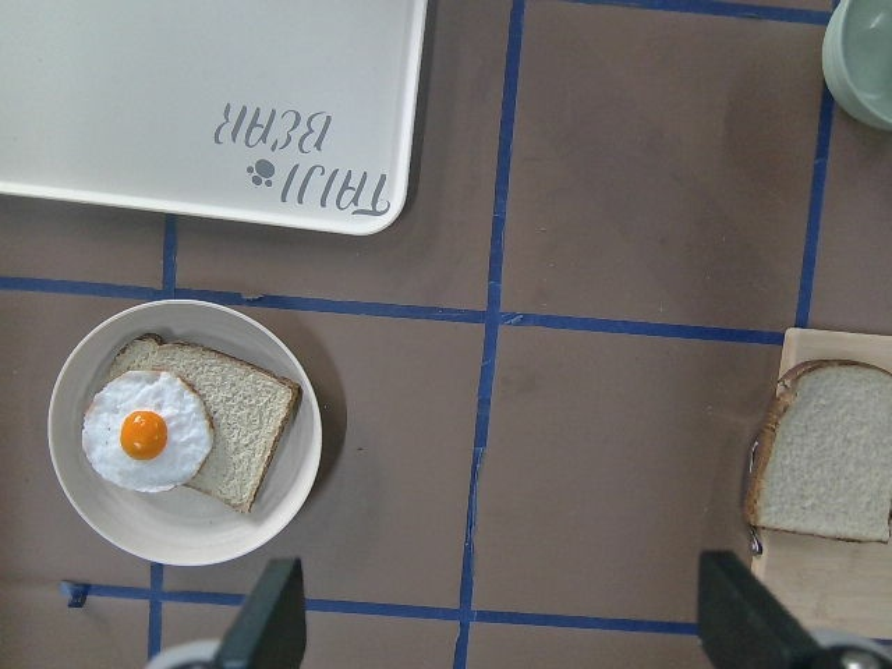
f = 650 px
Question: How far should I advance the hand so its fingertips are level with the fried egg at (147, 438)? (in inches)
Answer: approximately 11.9in

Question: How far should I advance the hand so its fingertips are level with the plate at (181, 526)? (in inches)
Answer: approximately 13.0in

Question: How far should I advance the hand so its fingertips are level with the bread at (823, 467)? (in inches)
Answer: approximately 12.9in

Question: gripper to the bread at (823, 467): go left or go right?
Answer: right

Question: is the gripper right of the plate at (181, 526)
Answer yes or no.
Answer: yes

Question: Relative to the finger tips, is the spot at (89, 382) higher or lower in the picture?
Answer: higher

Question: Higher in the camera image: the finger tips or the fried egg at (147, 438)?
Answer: the fried egg at (147, 438)

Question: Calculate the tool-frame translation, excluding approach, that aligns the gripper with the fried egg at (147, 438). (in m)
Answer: 0.231m to the left, 0.051m down

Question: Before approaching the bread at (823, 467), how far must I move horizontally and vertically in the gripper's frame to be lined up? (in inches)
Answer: 10.7in to the right, 3.2in down

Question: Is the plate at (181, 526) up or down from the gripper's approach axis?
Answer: down

